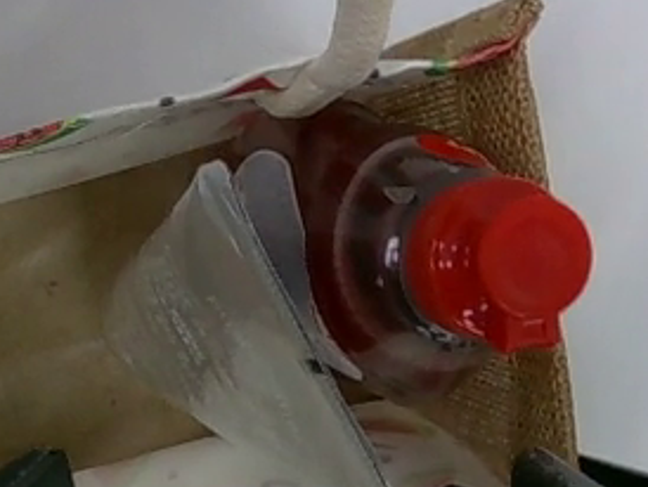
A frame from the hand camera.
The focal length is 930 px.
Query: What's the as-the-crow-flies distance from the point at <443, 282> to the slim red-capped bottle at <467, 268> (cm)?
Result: 0.7 centimetres
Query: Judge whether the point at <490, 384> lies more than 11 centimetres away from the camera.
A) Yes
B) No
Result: A
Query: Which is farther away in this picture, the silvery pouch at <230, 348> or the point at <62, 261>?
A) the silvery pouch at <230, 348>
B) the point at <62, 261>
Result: B
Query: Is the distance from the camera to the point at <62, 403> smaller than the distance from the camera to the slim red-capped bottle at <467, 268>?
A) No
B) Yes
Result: A
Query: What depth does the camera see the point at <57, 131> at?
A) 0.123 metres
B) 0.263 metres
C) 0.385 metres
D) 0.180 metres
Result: D
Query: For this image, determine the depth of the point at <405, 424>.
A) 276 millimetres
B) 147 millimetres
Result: A
